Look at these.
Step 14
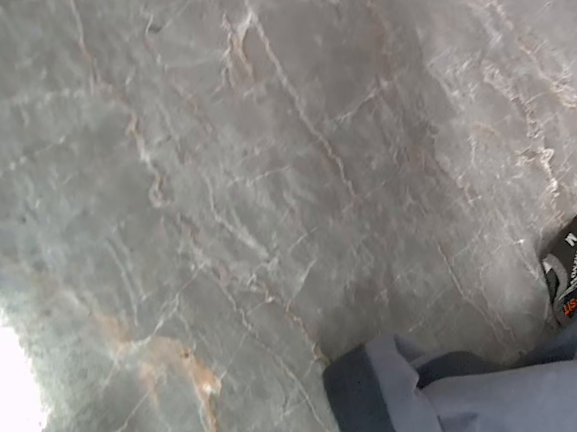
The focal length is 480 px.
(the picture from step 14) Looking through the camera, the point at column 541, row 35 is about 0.197 metres away.
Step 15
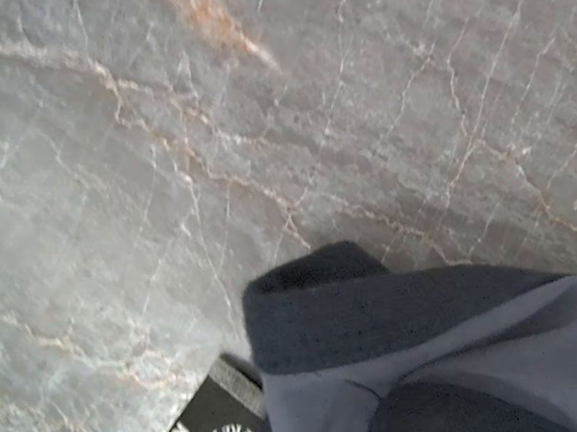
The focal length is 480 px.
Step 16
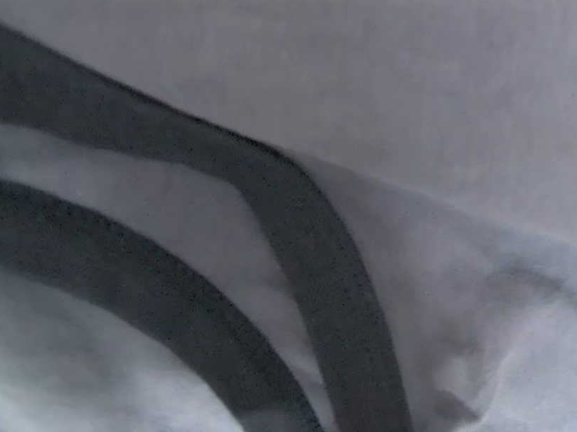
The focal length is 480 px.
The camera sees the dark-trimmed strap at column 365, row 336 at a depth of 0.100 metres.
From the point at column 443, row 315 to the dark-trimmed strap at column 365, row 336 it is 0.018 metres.
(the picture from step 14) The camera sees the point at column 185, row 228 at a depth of 0.166 metres.
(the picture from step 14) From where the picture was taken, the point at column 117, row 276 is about 0.162 metres away.
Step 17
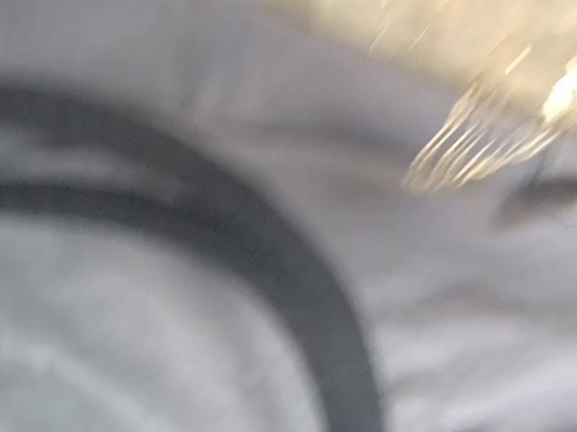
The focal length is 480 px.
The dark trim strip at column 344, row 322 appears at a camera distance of 0.176 metres.
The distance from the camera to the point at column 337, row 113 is 0.175 metres.
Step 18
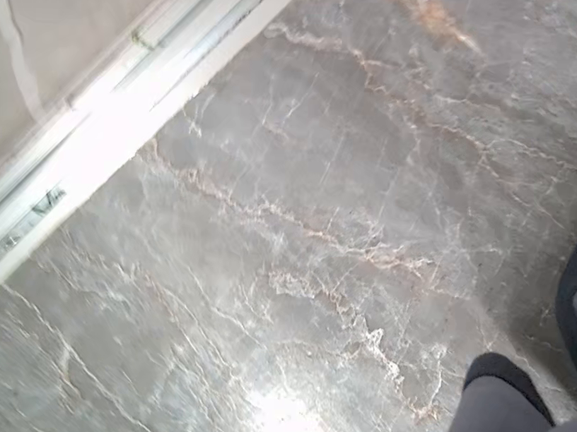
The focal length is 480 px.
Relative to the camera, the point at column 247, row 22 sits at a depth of 0.217 metres.
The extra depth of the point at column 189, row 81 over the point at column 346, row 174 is 0.032 metres.
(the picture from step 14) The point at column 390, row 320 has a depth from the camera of 0.175 metres.
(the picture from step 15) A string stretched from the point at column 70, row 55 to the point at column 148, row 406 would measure 0.095 metres.
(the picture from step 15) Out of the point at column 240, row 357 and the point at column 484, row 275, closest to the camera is the point at column 484, row 275.
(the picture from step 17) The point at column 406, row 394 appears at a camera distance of 0.174 metres.
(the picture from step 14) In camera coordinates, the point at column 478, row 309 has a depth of 0.181 metres.
